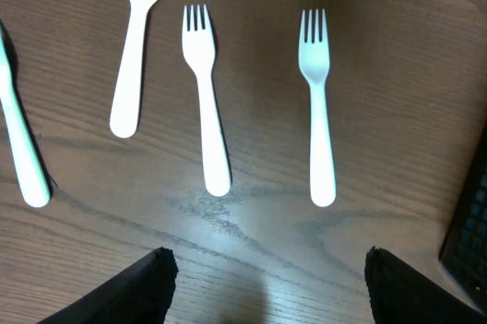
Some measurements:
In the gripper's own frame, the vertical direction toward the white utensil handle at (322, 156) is down.
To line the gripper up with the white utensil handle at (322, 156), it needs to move 47 mm to the right.
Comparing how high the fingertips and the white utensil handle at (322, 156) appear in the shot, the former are lower.
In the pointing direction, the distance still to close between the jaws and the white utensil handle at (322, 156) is 163 mm.
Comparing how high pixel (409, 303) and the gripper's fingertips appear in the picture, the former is lower.
